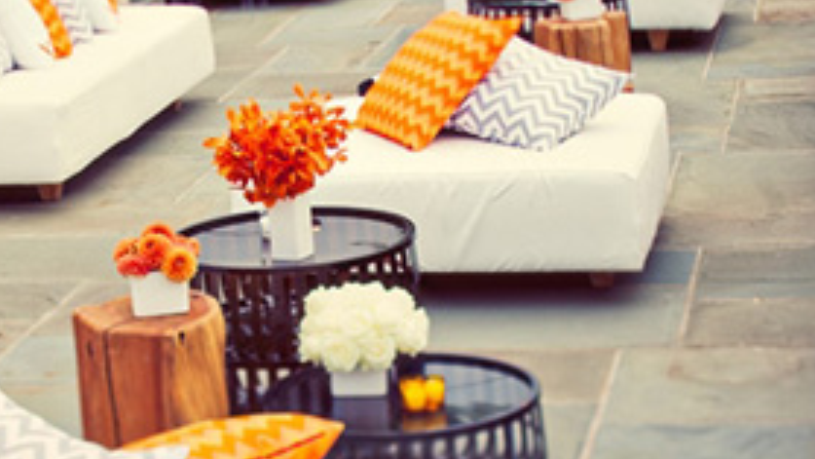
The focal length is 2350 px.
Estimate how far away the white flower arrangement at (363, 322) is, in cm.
554.7
